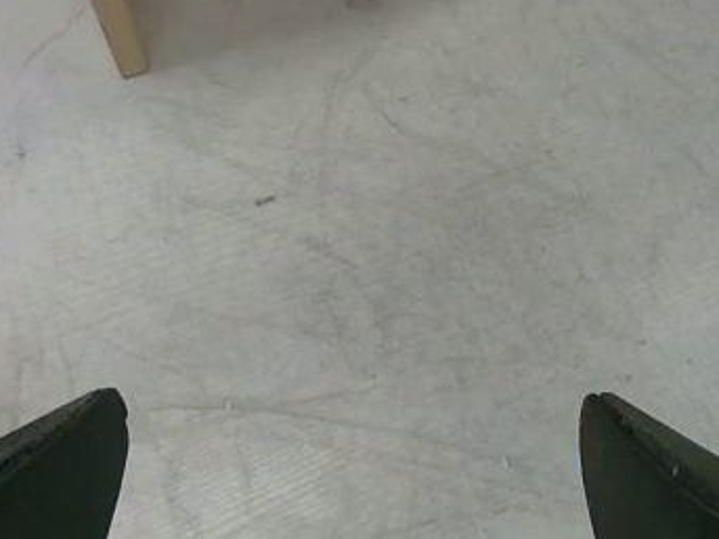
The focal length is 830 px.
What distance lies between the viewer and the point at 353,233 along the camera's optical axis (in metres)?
0.41

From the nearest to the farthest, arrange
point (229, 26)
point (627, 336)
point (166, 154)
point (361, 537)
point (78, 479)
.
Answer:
point (78, 479)
point (361, 537)
point (627, 336)
point (166, 154)
point (229, 26)

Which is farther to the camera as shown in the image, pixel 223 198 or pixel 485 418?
pixel 223 198

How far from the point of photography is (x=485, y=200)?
41.5 centimetres

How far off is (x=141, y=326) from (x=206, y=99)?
0.12m

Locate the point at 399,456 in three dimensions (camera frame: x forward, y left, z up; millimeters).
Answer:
(366, -18, -84)

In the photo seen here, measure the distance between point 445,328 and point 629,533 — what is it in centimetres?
27.2

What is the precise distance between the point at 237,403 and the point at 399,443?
0.247ft

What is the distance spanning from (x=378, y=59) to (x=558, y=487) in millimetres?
237

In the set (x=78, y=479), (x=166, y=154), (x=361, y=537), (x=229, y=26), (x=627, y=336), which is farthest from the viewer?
(x=229, y=26)

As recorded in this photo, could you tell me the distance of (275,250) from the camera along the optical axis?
40.1cm

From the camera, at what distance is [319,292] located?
0.39 m

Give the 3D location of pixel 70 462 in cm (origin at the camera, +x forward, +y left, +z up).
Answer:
(12.3, 4.3, -2.9)

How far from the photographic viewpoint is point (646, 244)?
16.10 inches

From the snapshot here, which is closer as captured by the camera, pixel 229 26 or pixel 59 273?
pixel 59 273

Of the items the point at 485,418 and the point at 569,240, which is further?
the point at 569,240

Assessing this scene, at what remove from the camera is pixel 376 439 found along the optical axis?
36.9 cm

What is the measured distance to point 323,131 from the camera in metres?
0.43

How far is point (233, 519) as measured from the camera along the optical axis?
1.161 ft

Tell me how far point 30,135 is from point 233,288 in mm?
132

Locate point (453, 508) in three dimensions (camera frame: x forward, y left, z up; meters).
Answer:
(0.358, -0.042, -0.106)

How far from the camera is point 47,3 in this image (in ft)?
1.48

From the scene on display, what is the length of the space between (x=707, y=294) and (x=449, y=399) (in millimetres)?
140
